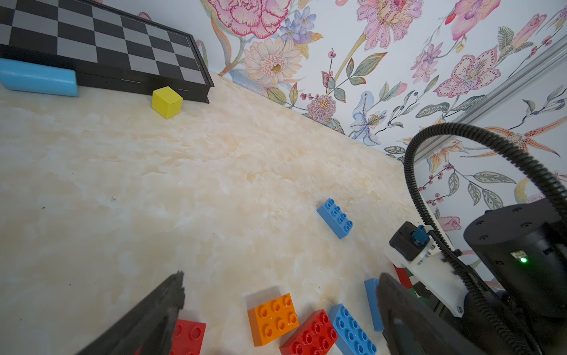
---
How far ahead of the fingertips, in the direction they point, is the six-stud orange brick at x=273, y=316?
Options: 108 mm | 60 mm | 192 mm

60 mm

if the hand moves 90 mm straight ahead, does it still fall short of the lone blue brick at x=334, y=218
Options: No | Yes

Yes

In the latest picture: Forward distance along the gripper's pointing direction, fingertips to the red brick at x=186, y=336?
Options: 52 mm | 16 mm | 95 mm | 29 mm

29 mm

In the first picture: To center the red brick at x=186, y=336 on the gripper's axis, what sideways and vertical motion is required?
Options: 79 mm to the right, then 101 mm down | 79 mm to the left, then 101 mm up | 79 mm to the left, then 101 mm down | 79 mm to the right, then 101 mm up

79 mm to the left, then 101 mm down

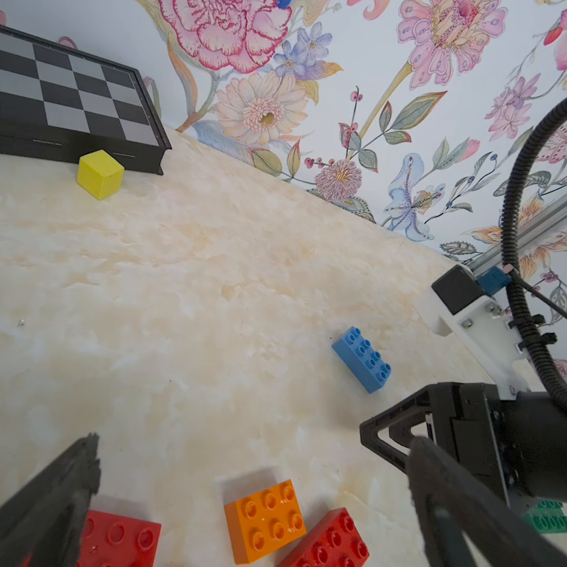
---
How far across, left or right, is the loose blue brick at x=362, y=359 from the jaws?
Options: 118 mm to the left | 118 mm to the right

118 mm to the right

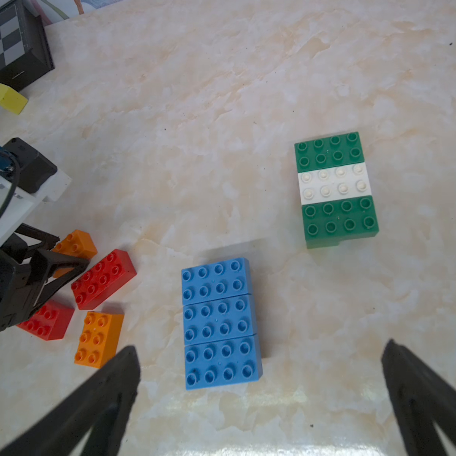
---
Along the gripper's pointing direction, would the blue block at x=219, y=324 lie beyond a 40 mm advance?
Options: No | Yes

Yes

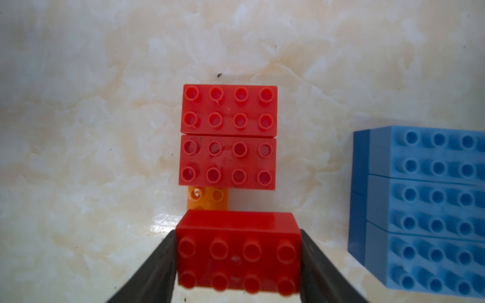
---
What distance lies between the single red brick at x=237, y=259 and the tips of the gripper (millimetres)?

14 mm.

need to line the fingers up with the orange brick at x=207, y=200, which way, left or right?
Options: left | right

left

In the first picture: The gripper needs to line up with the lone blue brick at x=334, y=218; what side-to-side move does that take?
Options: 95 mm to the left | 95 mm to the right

95 mm to the right

